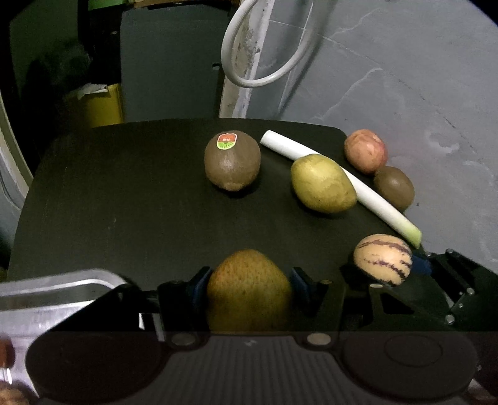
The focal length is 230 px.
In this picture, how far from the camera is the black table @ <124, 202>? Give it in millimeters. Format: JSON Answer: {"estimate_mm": 194}
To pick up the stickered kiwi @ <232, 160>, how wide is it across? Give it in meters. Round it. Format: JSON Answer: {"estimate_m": 0.05}
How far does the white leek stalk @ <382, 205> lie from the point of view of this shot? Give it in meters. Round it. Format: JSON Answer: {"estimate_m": 0.24}
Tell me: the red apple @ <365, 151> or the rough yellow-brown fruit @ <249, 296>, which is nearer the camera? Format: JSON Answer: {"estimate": "rough yellow-brown fruit"}
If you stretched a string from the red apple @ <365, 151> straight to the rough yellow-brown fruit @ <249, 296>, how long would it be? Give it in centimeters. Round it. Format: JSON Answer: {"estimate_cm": 26}
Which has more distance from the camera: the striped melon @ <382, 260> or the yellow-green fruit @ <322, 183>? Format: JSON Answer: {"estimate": "yellow-green fruit"}
